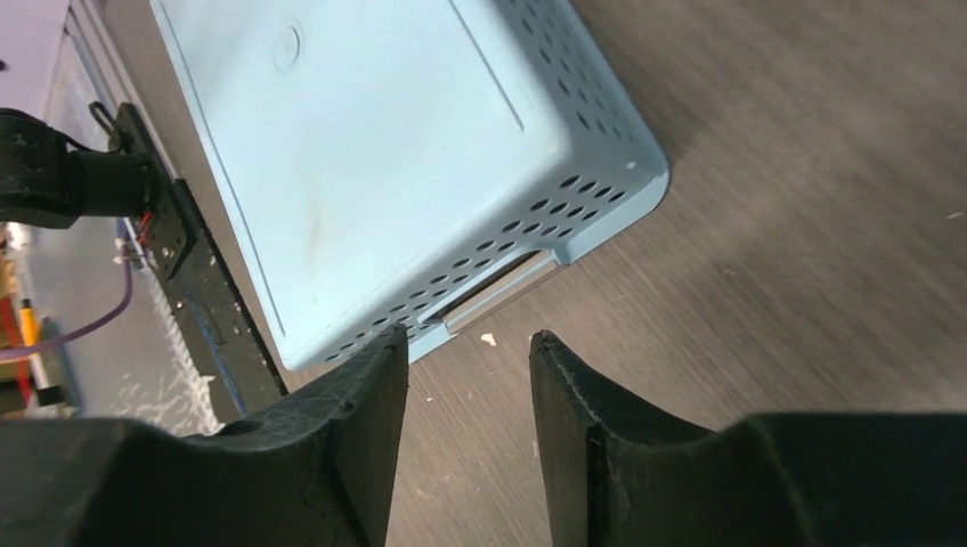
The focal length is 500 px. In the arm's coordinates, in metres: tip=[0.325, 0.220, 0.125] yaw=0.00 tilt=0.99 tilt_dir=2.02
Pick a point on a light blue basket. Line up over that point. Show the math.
Light blue basket: at (435, 153)
Where the gripper would land: (594, 311)
Offset right in the image ~ -0.033 m
Offset up in the image ~ 0.065 m
Image right, in the arm's axes = (cos(yaw), sin(yaw)) = (cos(0.00), sin(0.00)) = (1.000, 0.000)
Image up, in the arm's axes = (-sin(yaw), cos(yaw)) = (0.000, 1.000)
Move = offset right * image right + offset up * image up = -0.033 * (1.000, 0.000) + 0.065 * (0.000, 1.000) = (-0.033, 0.065) m
Goal = tip + move = (0.325, 0.220) + (-0.033, 0.065) = (0.292, 0.285) m
Length of the move = sqrt((-0.033)**2 + 0.065**2) = 0.073 m
Lined up already (within 0.02 m)? 0.073 >= 0.02, so no
